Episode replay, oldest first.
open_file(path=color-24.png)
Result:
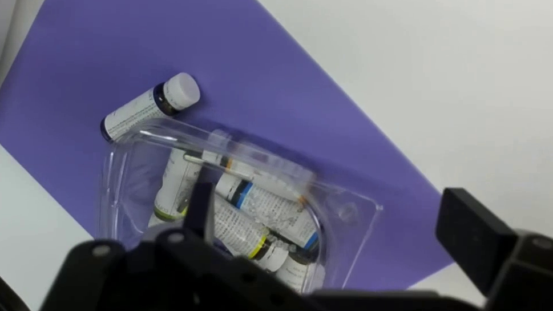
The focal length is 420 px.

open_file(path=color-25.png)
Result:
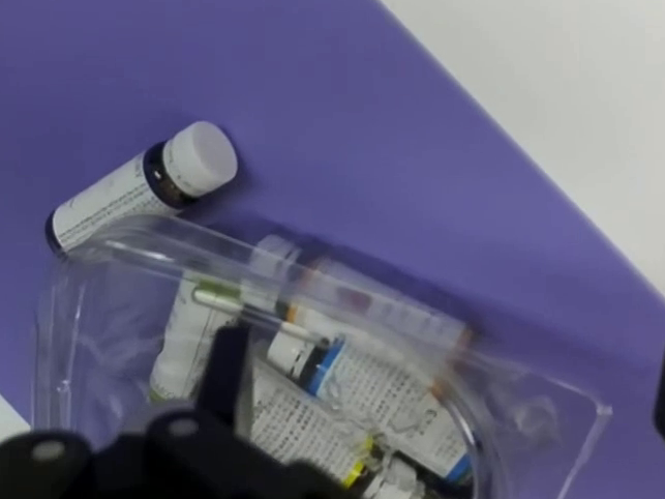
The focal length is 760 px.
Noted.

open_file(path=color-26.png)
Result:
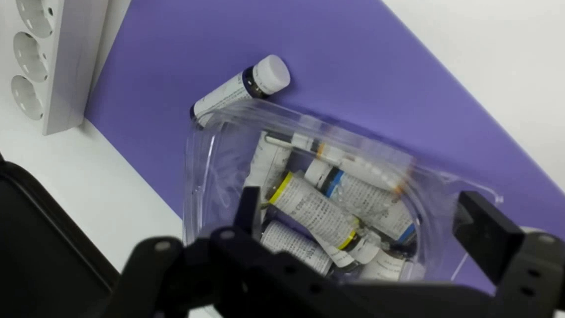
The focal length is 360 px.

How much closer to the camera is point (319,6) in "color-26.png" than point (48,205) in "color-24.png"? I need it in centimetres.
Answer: 16.1 cm
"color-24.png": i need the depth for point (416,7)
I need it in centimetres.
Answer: 23.1 cm
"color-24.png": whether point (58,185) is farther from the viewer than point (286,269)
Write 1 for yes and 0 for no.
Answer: 1
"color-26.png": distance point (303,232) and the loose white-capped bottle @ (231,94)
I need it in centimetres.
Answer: 12.0 cm
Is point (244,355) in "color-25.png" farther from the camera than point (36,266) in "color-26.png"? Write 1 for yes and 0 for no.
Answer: 0
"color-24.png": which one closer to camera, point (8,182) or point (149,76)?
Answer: point (149,76)
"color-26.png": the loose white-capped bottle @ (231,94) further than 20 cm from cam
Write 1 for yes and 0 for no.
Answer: 1
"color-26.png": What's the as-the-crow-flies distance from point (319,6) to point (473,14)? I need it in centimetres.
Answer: 8.5 cm
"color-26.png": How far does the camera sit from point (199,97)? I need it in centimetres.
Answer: 28.4 cm
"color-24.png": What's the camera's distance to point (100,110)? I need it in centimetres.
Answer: 31.7 cm
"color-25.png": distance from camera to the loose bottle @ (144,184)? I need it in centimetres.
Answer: 25.0 cm
